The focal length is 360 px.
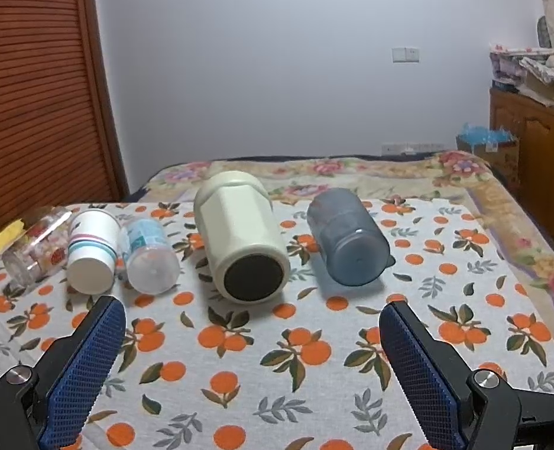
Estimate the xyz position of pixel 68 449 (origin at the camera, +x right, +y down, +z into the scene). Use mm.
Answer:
(-140, 160, 187)

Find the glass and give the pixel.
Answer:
(37, 245)

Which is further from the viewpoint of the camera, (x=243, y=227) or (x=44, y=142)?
(x=44, y=142)

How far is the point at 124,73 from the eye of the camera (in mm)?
2172

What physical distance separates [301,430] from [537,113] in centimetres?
193.4

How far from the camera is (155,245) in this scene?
0.34 metres

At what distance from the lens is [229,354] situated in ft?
0.92

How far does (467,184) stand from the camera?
3.772ft

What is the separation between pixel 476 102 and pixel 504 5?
28.25 inches

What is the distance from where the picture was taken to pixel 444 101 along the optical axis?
2064mm

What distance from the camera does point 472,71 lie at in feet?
6.38

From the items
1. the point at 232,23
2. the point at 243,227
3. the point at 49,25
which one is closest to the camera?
the point at 243,227

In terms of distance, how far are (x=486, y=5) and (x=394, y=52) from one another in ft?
2.47

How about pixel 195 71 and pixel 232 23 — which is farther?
pixel 195 71

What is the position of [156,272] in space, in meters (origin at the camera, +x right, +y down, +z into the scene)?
(-0.118, 0.048, 0.344)

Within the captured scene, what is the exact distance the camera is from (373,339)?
0.927ft

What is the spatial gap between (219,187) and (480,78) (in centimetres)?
228.7

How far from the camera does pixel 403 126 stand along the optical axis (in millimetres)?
2177
